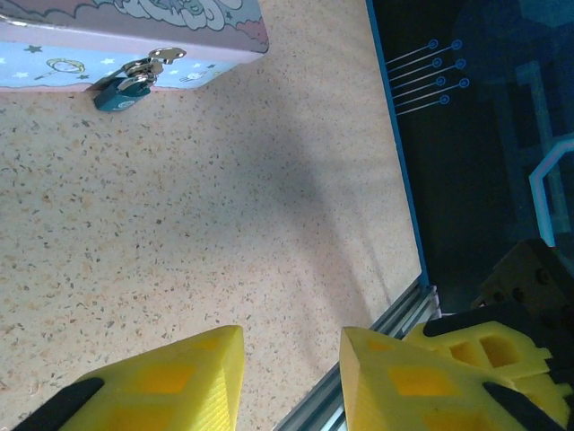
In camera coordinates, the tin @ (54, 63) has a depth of 16.0 centimetres.
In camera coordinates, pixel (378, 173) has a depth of 57.4 centimetres.
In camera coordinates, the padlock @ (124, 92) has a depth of 20.3 centimetres.
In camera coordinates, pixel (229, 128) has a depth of 30.8 centimetres.
